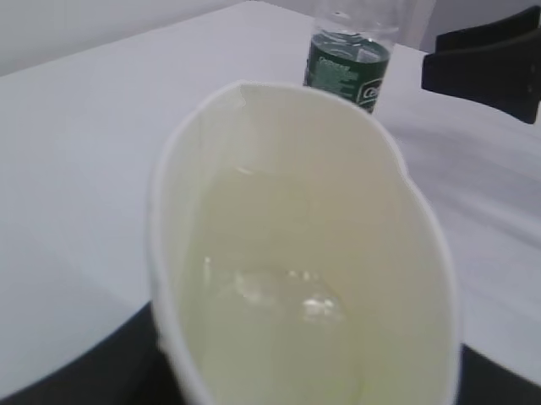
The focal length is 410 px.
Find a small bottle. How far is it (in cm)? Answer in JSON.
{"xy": [356, 31], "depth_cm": 29.5}
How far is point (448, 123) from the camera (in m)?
0.407
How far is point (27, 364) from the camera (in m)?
0.177
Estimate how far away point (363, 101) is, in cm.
31.8
